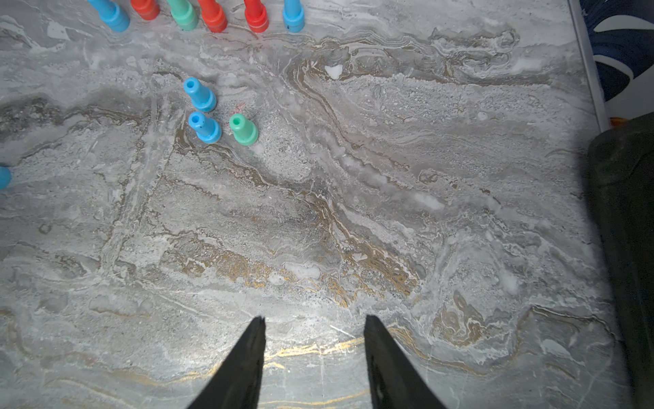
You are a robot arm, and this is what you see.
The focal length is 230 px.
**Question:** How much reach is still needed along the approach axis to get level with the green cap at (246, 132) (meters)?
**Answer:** 0.18m.

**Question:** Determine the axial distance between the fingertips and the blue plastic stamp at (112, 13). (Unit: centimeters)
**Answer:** 27cm.

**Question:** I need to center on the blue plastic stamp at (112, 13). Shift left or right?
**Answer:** Left.

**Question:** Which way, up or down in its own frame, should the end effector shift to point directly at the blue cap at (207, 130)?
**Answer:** Up.

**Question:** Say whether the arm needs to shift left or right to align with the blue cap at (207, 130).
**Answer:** Left.

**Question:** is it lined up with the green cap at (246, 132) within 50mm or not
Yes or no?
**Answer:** No.

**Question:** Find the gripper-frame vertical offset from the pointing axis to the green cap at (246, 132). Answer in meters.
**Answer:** 0.04m up.

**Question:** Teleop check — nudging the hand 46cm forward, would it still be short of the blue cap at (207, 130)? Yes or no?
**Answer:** No.

